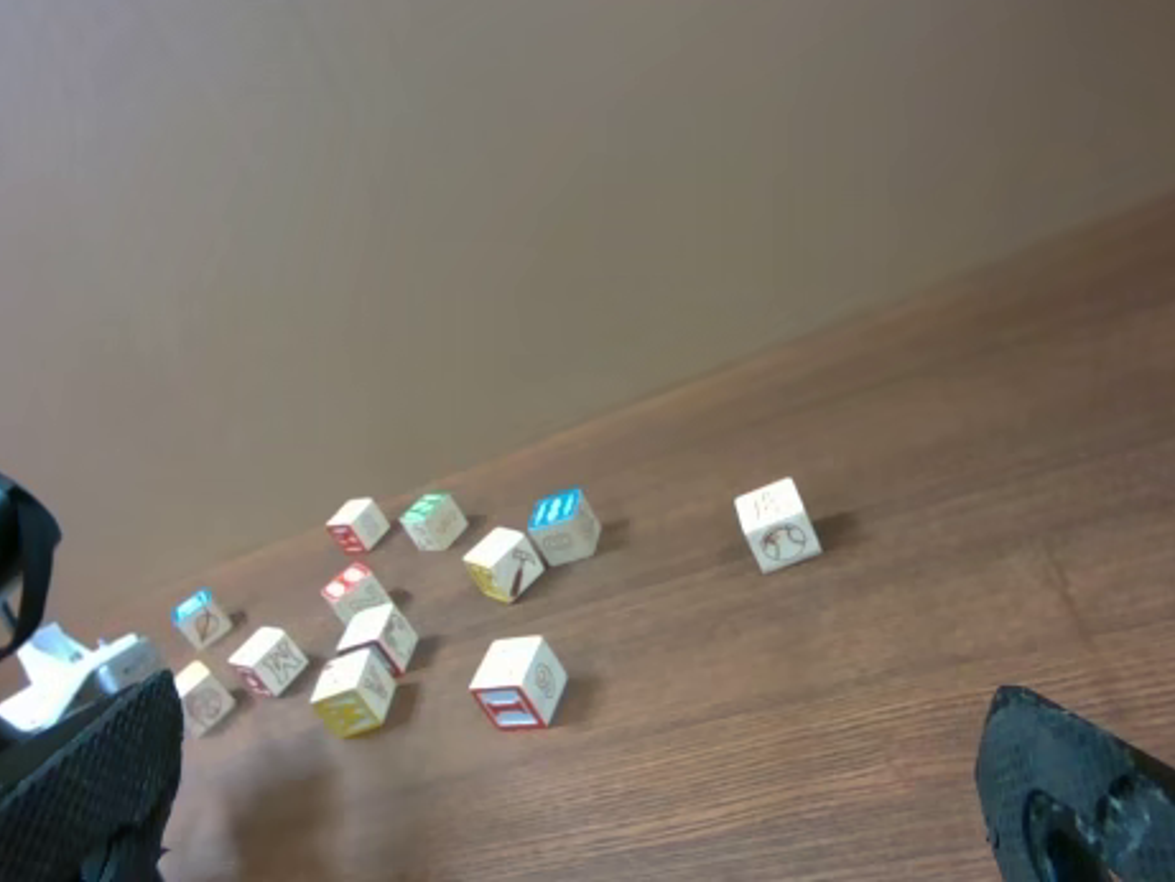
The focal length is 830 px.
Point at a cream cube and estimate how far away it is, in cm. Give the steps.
Location: (518, 686)
Edges: (498, 729), (542, 640)
Apparent size = √((542 - 498)² + (729 - 640)²) = 99 px
Actual size ≈ 4.7 cm
Distance from the camera = focal length · actual size / apparent size = 830 · 4.7 / 99 = 39.4 cm
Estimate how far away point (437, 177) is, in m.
0.586
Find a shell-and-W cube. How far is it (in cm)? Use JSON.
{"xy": [432, 521], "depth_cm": 56.9}
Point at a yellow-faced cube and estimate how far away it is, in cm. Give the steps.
Location: (353, 692)
Edges: (313, 707), (393, 680)
Apparent size = √((393 - 313)² + (707 - 680)²) = 84 px
Actual size ≈ 4.2 cm
Distance from the camera = focal length · actual size / apparent size = 830 · 4.2 / 84 = 41.5 cm
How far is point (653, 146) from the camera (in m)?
0.562
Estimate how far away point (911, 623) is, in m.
0.330
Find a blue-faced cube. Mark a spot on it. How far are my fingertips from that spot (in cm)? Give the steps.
Where the fingertips would meet: at (579, 724), depth ≈ 9.5 cm
Blue-faced cube: at (564, 526), depth ≈ 47.4 cm
Ahead = object depth - fingertip depth = 47.4 - 9.5 = 37.9 cm
Right of the fingertips ≈ -0.9 cm
Down from the fingertips ≈ 2.5 cm
Distance = √(ahead² + right² + down²) = √(37.9² + (-0.9)² + 2.5²) = 38.0 cm
